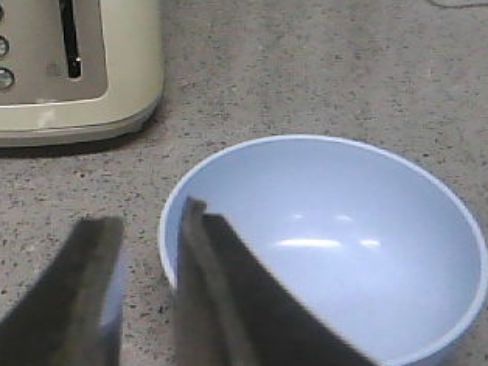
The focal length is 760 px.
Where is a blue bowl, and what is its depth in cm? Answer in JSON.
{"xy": [367, 239], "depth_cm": 37.3}
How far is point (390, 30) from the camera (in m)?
0.565
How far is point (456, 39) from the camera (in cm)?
55.0
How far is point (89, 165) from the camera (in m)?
0.455
